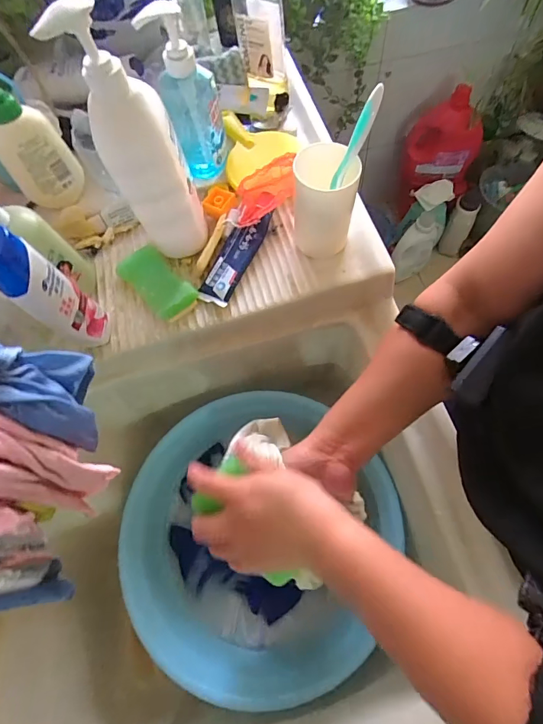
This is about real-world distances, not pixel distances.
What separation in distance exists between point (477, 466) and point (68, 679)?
1.668 ft

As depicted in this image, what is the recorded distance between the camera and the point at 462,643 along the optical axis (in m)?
0.26

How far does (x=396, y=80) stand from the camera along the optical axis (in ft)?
4.05

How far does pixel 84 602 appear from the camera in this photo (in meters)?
0.55

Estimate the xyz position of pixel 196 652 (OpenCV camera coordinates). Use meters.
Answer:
(-0.085, 0.334, 0.490)

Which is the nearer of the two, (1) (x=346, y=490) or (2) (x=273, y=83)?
(1) (x=346, y=490)

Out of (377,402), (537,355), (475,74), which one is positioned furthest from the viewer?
(475,74)

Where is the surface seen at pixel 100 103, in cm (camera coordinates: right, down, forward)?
(-15.3, -23.2, 35.1)

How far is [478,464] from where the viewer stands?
1.170 ft

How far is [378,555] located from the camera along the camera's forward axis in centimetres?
30.6

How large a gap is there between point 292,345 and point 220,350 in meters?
0.10

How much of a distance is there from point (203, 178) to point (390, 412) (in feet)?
1.36

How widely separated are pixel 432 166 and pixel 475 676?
1.57 meters

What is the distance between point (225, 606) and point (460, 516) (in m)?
0.33

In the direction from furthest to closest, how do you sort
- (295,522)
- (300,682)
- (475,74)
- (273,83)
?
(475,74) > (273,83) > (300,682) > (295,522)

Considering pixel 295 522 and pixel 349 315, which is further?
pixel 349 315

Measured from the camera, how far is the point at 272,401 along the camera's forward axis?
58.3 cm

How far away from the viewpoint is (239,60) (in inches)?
22.73

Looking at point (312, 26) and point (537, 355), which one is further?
point (312, 26)

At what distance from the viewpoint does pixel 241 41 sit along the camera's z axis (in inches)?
22.21

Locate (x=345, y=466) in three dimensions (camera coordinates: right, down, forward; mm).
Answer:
(73, 101, 392)

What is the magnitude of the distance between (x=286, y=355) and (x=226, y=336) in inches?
4.02

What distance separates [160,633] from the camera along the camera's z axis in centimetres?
48.1
